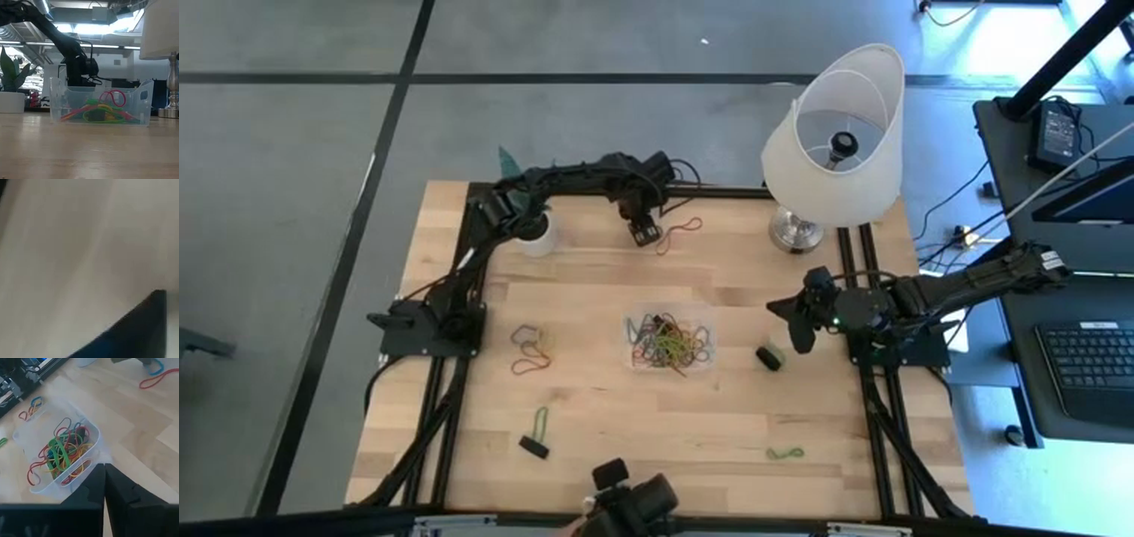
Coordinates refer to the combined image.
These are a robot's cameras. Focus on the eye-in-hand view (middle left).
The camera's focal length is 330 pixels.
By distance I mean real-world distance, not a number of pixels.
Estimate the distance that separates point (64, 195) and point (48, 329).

4.6 centimeters.

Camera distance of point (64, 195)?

10.5 centimeters.

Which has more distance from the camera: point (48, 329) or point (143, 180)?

Point (48, 329).

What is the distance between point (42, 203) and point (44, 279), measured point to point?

2.5 centimeters.

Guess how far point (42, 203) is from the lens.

10.8 centimeters.

